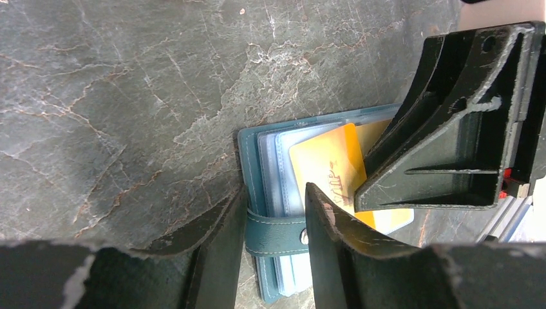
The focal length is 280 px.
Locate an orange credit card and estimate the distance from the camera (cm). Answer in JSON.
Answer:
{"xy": [325, 164], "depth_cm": 17.0}

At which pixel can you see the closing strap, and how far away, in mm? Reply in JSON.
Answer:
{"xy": [274, 235], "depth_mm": 148}

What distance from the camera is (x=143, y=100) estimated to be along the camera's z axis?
0.400 ft

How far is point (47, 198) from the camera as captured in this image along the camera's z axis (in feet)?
0.342

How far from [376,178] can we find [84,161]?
149 millimetres

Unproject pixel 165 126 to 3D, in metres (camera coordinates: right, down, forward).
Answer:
(-0.052, -0.013, 0.128)

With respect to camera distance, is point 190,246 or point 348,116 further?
point 348,116

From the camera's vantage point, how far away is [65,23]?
4.12 inches

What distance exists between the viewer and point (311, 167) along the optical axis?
16.4 cm

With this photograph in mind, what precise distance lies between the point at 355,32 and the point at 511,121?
0.112 meters

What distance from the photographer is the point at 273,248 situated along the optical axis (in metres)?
0.149

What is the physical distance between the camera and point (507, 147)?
15.2cm

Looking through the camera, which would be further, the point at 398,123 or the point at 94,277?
the point at 398,123

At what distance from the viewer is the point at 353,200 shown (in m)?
0.182

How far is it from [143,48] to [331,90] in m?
0.118

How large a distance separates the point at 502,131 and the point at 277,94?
125mm

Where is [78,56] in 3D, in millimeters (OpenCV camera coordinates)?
(-78, -38, 107)

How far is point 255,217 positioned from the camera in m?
0.147

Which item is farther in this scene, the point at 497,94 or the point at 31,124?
the point at 497,94

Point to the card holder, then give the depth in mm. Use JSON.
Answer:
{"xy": [248, 167], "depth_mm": 150}
